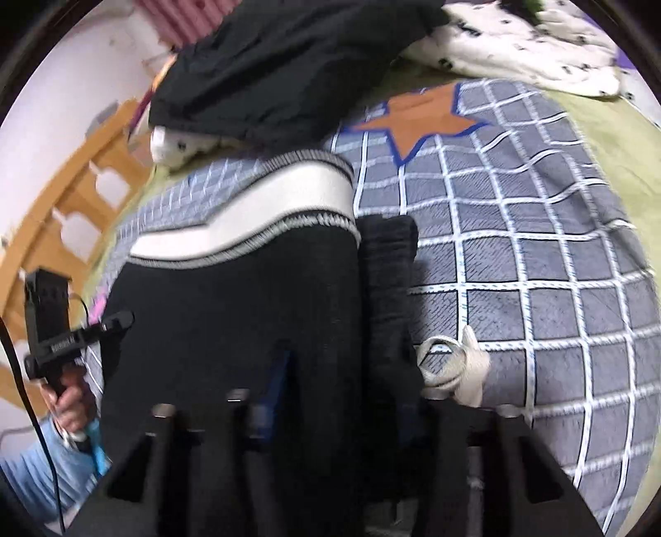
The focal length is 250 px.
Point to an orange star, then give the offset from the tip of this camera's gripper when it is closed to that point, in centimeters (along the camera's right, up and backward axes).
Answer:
(421, 115), offset (10.3, 23.7, -11.9)

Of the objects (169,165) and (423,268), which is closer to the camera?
(423,268)

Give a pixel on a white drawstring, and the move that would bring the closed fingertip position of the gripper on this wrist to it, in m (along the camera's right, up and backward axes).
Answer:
(450,367), offset (0.062, -0.010, 0.005)

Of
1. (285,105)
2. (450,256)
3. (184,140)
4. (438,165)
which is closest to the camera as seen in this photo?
(450,256)

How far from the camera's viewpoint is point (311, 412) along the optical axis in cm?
9.4

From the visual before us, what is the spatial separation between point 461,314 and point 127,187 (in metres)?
1.19

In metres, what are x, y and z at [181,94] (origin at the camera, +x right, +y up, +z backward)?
(-0.277, 0.338, -0.304)

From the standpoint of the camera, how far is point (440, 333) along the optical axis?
140mm

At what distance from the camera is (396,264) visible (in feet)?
0.43

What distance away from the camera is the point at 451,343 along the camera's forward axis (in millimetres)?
133

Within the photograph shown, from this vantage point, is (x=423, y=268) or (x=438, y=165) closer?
(x=423, y=268)

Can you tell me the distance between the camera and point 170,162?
20.66 inches

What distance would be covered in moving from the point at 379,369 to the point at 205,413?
0.07 meters

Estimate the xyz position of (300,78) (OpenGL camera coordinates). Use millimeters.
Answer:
(-43, 253, -241)

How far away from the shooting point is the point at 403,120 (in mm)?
258

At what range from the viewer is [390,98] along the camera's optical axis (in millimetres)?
292

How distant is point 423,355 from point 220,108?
423 mm

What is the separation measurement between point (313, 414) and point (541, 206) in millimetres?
209

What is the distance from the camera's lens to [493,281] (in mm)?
140

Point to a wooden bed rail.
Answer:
(70,198)
